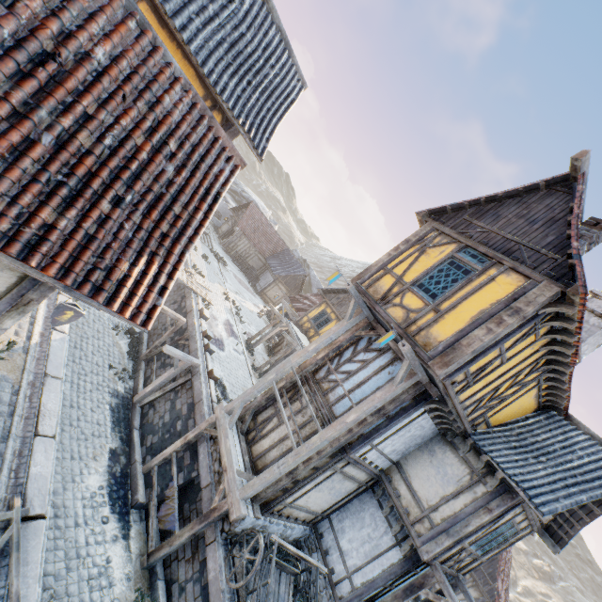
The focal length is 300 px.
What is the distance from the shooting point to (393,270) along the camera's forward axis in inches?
344

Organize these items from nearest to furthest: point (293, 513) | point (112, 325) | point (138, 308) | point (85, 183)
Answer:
point (85, 183)
point (138, 308)
point (293, 513)
point (112, 325)

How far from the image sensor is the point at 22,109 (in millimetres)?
3529

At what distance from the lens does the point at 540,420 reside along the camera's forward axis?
31.1ft

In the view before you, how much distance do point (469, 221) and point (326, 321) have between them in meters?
14.9

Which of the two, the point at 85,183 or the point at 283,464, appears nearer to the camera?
the point at 85,183

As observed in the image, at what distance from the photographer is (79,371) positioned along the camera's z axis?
38.3ft

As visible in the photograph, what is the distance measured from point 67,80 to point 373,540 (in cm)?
1250

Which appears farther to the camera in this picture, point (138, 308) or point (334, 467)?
point (334, 467)

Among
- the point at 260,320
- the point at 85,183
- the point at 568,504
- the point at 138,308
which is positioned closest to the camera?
the point at 85,183

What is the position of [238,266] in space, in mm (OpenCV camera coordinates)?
(-7163, -3932, 34469)

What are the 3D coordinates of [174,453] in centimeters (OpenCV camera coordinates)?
(-430, 519, 1022)

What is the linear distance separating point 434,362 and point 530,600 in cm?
6541

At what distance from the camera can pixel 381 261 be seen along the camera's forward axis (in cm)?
924

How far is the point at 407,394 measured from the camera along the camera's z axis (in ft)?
26.1

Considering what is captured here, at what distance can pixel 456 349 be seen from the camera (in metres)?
6.46

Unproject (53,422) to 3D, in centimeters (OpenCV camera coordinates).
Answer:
(-501, 246, 608)

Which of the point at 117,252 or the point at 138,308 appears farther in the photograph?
the point at 138,308

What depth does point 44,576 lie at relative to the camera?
6.54 meters

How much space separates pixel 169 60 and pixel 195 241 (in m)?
2.85

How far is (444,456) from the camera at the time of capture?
9.05 metres

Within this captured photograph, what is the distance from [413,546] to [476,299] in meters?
7.05

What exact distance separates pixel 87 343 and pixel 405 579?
47.2 feet
